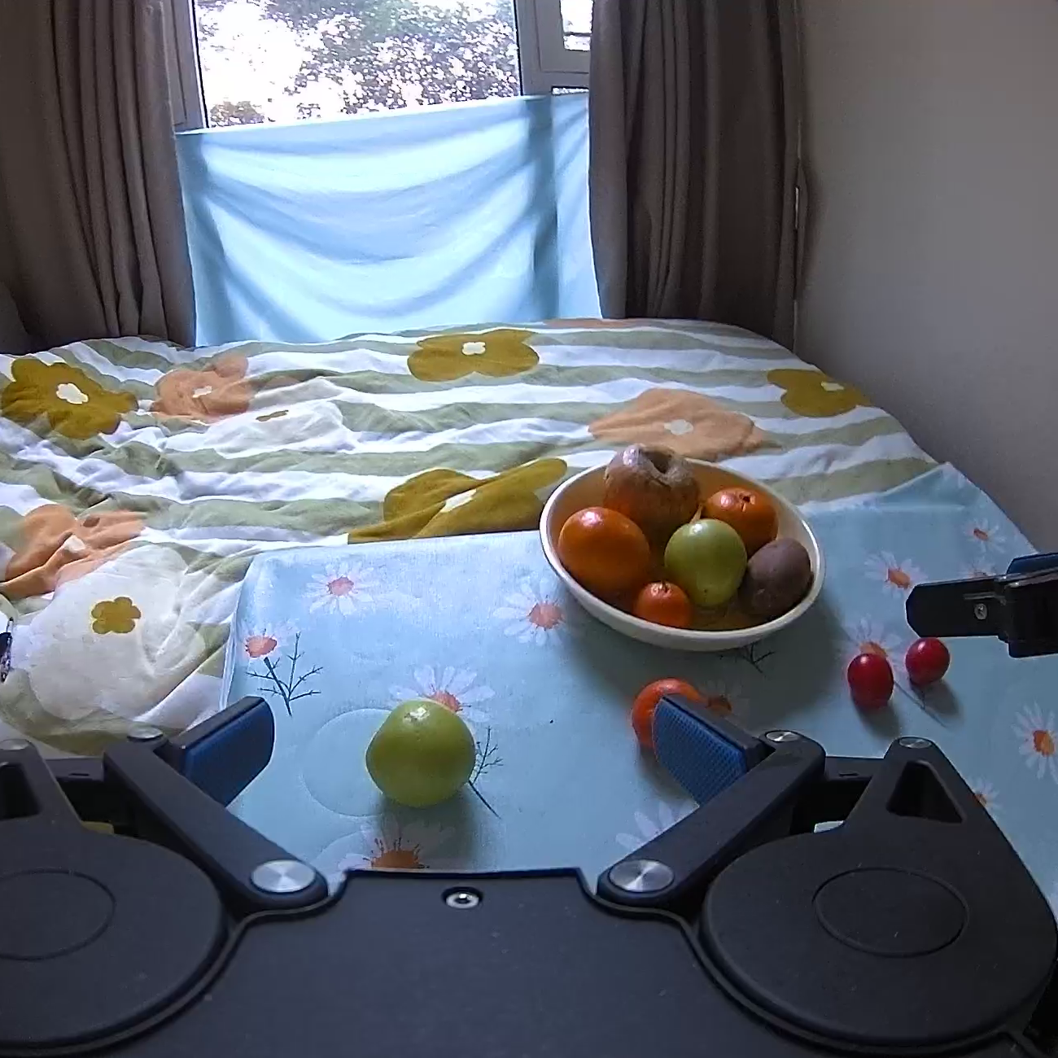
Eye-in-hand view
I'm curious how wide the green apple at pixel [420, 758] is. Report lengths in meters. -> 0.048
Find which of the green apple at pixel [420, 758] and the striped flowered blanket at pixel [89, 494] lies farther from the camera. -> striped flowered blanket
